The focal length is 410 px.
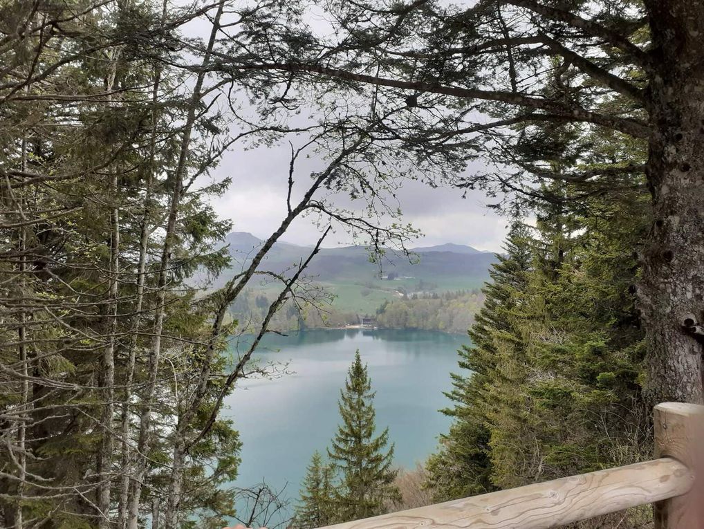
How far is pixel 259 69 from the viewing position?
3.15 meters

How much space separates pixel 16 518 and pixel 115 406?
58.2 inches

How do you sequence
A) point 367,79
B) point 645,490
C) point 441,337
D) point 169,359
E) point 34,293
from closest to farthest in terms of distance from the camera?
point 645,490, point 367,79, point 34,293, point 169,359, point 441,337

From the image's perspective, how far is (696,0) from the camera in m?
2.47

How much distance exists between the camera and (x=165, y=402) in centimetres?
504

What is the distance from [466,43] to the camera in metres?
3.09

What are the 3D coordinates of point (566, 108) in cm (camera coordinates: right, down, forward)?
(157, -114, 302)

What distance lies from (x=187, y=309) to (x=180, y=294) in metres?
0.56

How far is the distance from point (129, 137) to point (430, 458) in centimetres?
1318

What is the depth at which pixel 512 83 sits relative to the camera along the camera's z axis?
3.27 meters

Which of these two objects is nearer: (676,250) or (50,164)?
(676,250)

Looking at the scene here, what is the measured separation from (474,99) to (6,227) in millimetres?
3366

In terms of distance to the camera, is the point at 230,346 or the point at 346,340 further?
the point at 346,340

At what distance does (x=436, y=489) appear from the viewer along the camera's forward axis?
12609 millimetres

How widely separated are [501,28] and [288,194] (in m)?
2.09

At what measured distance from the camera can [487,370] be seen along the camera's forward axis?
11.7 meters

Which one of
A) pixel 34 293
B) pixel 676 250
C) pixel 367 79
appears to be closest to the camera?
pixel 676 250

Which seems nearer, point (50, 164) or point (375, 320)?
point (50, 164)

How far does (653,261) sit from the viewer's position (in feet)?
8.96

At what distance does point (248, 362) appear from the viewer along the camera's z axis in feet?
12.6

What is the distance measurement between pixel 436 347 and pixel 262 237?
4082cm

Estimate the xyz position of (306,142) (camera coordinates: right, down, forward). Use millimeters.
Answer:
(-401, -1078, 3658)

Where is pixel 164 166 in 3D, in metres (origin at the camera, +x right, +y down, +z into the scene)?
(-1.60, -0.83, 3.51)
